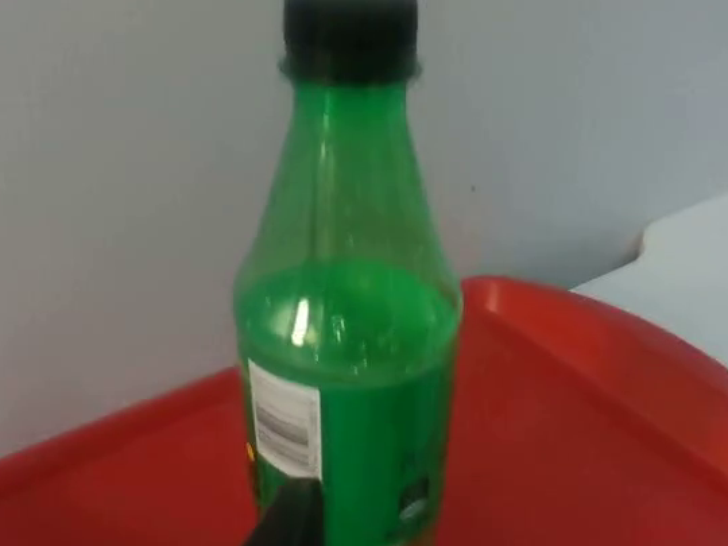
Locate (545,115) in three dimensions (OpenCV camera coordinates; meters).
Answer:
(0.105, -0.091, 0.487)

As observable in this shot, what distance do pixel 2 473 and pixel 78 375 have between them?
5.4 centimetres

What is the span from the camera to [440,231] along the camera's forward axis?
0.48 m

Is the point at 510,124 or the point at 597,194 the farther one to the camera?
the point at 597,194

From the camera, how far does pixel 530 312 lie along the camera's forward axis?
49.6 cm

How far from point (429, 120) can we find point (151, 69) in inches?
6.17

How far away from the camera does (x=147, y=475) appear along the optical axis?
15.02 inches

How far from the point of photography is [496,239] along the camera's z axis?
51.9 cm

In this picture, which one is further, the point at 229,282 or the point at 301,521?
the point at 229,282

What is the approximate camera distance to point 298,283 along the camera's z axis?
0.20 m

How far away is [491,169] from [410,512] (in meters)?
0.28

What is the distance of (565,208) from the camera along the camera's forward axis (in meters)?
0.55

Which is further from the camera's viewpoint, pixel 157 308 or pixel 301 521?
pixel 157 308

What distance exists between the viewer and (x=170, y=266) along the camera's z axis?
1.235ft

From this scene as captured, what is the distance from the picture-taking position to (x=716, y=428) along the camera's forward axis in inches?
16.32

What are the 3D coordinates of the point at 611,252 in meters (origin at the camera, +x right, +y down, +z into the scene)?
(0.181, -0.015, 0.612)

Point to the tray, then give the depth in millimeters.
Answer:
[584,480], 396 millimeters

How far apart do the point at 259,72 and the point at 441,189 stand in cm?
14.5
